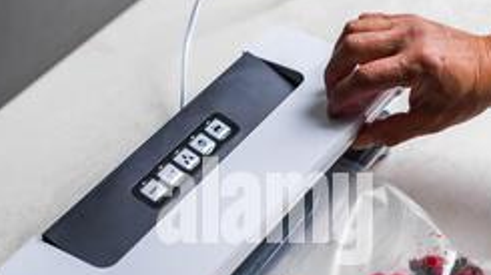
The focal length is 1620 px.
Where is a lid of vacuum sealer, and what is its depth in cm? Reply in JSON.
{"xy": [131, 211], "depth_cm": 121.2}
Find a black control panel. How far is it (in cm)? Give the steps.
Position in the image: (171, 161)
Edge pixels: (69, 253), (279, 65)
Apparent span = sqrt((279 - 69)^2 + (253 - 65)^2) = 282 px
True span: about 21.7 cm
Distance from the camera = focal length * true span / apparent span = 1620 * 21.7 / 282 = 124.7 cm
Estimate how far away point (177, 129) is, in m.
1.272
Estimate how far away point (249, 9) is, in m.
1.467
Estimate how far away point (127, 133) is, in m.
1.361
